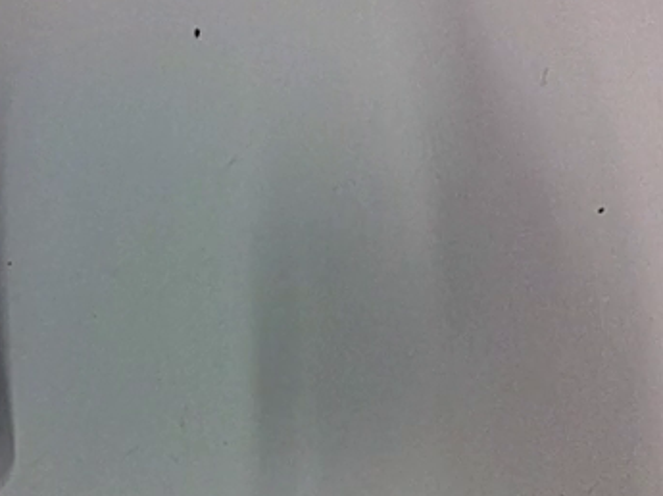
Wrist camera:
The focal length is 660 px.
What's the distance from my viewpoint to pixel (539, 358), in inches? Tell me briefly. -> About 9.6 in from the camera.
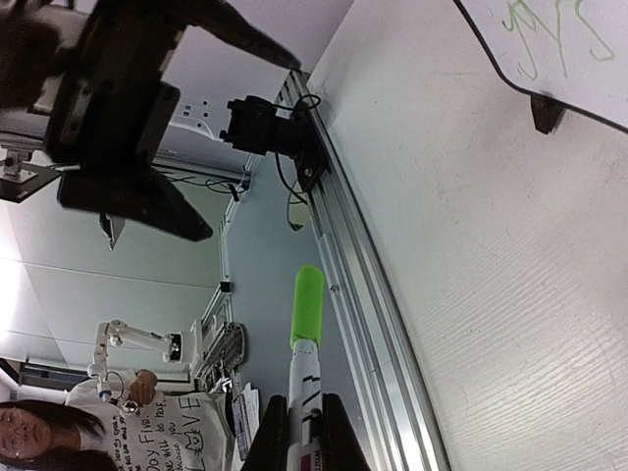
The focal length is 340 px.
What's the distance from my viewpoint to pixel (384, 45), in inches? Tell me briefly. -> About 17.0 in from the camera.
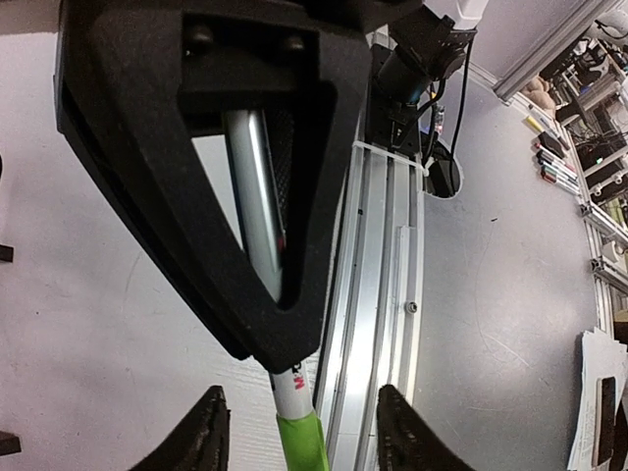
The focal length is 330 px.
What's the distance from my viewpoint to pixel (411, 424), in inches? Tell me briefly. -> About 2.6 in from the camera.
